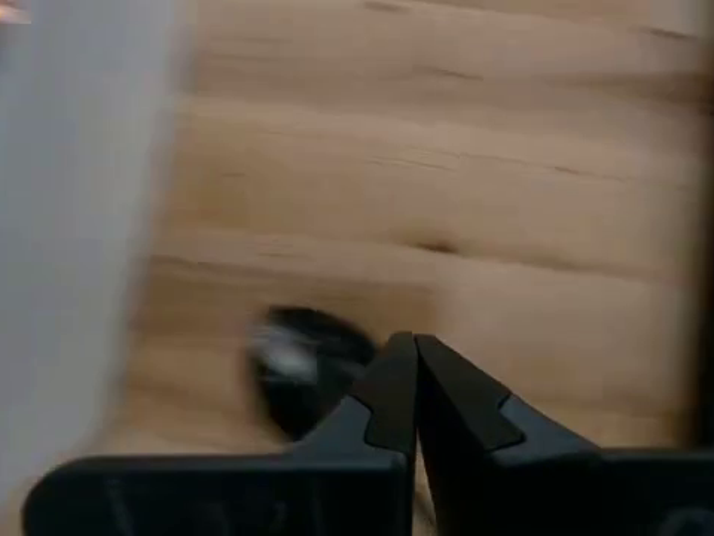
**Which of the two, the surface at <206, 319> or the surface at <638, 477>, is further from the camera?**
The surface at <206, 319>

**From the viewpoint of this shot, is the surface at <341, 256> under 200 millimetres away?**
Yes

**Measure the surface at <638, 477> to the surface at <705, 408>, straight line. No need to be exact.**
158 millimetres

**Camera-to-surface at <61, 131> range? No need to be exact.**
175 millimetres

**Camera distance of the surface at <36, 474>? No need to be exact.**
174 millimetres

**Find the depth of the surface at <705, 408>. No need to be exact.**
156 millimetres

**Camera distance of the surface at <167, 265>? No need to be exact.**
174 millimetres

